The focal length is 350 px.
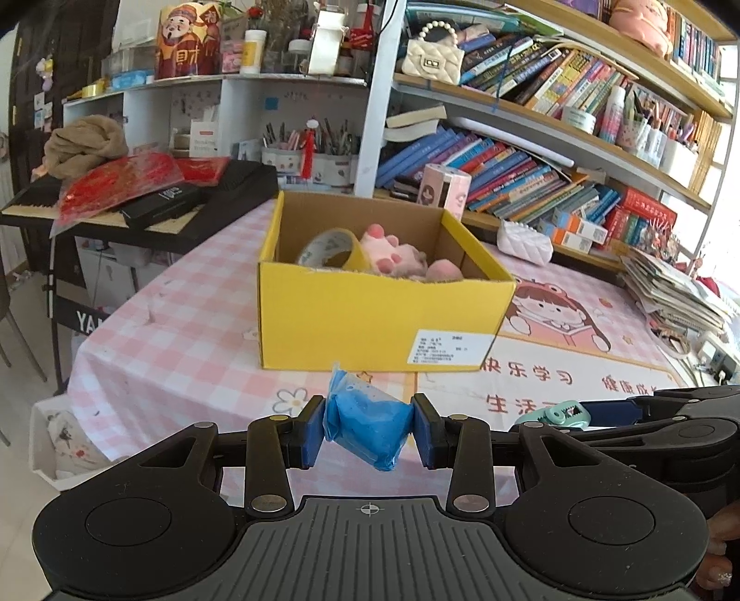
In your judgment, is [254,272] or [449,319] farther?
[254,272]

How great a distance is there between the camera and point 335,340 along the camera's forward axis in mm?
315

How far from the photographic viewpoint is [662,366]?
0.456 metres

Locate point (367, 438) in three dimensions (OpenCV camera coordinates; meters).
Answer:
(-0.002, 0.043, 0.120)

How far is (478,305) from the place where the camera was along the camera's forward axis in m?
0.318

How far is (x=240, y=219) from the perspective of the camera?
62.6 cm

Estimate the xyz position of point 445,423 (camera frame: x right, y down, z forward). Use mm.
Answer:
(23, 32, 101)

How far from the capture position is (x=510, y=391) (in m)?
0.357

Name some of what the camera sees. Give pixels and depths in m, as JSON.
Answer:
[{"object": "keyboard", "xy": [230, 202], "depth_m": 0.612}, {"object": "open yellow cardboard box", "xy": [384, 319], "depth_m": 0.309}, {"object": "blue packet", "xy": [370, 428], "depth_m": 0.120}, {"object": "pink plush paw", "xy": [394, 256], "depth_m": 0.440}]

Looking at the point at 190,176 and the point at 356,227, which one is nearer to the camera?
the point at 356,227

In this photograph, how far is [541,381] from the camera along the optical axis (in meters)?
0.381

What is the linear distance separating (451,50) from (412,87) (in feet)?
0.561

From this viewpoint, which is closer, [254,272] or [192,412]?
[192,412]

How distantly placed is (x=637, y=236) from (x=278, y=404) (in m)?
1.045

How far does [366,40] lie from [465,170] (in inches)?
15.99

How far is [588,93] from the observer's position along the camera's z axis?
0.571 metres

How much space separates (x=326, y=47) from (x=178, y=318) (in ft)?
1.902

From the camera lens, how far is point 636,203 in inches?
27.78
